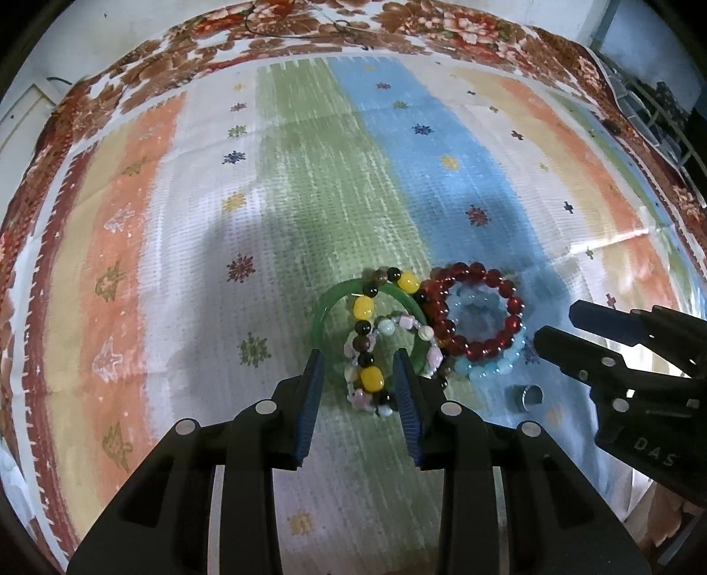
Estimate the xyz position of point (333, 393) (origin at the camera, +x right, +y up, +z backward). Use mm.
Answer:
(-15, -61, -155)

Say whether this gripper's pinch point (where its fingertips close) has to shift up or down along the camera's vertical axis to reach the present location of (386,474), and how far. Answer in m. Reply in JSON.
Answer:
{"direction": "down", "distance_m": 0.077}

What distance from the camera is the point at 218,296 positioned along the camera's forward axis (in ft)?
0.556

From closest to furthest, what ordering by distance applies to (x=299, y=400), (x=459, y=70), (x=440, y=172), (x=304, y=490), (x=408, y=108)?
(x=299, y=400), (x=304, y=490), (x=440, y=172), (x=408, y=108), (x=459, y=70)

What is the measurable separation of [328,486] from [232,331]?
4.54 inches

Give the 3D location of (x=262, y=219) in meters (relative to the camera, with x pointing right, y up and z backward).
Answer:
(-0.072, 0.055, -0.192)

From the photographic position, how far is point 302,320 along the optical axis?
0.169 m

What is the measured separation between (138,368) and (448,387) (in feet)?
0.715

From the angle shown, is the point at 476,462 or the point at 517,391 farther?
the point at 517,391

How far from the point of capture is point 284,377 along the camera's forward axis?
6.13 inches

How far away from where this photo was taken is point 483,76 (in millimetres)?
348

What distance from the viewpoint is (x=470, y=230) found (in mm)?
202

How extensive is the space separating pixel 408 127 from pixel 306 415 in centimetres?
28.0

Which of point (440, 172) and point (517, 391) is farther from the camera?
point (440, 172)

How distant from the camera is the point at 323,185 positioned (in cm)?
20.8

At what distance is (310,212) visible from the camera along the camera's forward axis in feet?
0.648

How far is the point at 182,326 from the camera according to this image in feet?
0.521

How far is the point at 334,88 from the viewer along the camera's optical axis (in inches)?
10.76

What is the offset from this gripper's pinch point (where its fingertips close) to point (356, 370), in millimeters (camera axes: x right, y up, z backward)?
(-1, -10, -21)

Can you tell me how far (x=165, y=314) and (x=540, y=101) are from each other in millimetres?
671

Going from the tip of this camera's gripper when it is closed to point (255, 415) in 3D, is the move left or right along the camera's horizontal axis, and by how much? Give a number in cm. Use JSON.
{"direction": "left", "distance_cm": 3.1}

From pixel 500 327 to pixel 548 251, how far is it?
3.88 inches

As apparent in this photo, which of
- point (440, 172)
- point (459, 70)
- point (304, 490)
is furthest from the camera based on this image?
point (459, 70)

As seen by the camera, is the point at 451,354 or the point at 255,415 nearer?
the point at 255,415

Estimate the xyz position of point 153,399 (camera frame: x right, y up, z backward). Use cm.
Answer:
(-14.1, -7.3, -13.7)

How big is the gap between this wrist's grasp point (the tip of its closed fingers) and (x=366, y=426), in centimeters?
5.0

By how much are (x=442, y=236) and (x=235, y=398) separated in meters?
0.184
